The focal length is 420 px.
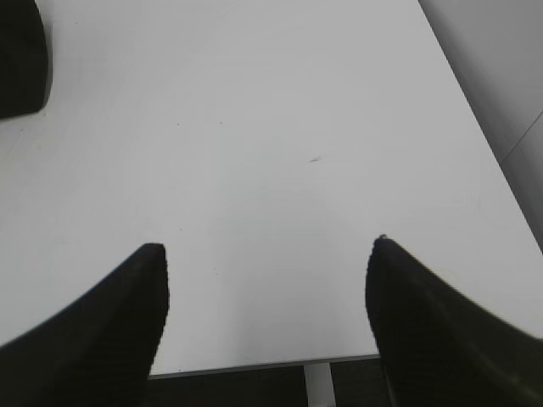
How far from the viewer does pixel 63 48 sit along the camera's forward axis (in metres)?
0.308

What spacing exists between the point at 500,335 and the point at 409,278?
23mm

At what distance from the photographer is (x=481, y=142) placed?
269 millimetres

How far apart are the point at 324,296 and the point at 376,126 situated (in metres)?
0.119

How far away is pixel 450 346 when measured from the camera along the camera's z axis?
0.072 m

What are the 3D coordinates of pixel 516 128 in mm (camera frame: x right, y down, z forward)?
(172, -42, 297)

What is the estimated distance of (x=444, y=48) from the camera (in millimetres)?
364

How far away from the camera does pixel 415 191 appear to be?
24.8 centimetres

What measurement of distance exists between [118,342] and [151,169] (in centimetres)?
17.9

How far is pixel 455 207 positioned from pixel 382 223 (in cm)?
4.5

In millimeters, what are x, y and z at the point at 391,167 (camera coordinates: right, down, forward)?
(73, -13, 257)

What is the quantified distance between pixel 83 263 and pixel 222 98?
0.135 m

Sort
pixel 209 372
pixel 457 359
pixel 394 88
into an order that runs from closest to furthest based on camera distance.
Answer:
1. pixel 457 359
2. pixel 209 372
3. pixel 394 88

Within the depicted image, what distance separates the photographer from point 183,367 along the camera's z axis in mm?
197

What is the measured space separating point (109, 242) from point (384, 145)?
17.4cm

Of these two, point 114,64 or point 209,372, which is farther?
point 114,64

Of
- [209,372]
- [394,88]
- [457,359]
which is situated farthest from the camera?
[394,88]

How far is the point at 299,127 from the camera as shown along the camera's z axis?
0.271m

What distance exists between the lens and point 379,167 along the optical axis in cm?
25.7

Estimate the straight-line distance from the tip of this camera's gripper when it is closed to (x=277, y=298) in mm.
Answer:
98

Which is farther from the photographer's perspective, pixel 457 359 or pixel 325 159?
pixel 325 159

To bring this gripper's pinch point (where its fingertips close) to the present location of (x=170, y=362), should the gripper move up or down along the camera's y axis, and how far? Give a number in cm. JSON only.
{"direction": "down", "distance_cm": 5.7}

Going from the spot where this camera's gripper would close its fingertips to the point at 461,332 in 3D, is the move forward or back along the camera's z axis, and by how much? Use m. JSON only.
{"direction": "back", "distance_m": 0.047}

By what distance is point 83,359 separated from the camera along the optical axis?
68 millimetres

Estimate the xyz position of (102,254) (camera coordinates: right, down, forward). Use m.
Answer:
(-0.092, 0.036, 0.224)

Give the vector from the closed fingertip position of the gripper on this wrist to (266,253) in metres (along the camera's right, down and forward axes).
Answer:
(-0.002, 0.010, 0.105)

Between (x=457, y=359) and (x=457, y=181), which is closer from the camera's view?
(x=457, y=359)
